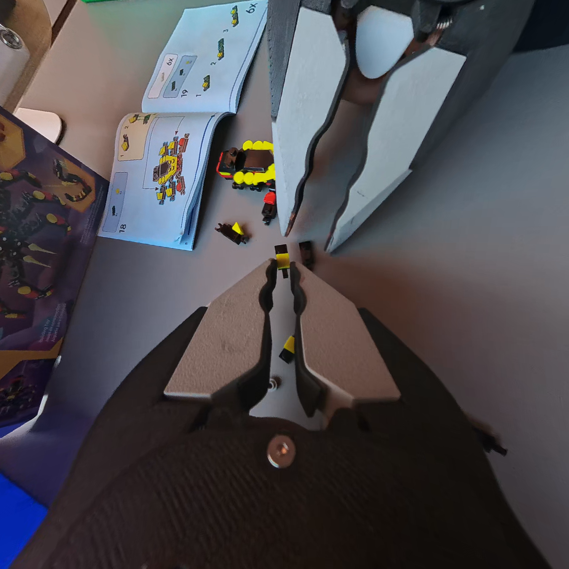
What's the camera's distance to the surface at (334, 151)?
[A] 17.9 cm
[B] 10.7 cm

[A] 17.9 cm

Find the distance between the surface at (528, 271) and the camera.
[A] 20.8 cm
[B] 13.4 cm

[B] 13.4 cm

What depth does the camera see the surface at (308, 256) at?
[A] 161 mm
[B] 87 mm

[A] 161 mm

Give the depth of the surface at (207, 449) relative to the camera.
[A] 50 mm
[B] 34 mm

[A] 50 mm

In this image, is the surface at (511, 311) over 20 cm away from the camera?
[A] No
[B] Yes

[A] No

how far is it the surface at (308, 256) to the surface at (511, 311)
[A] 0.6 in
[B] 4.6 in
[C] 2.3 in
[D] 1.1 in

[B] 4.6 in

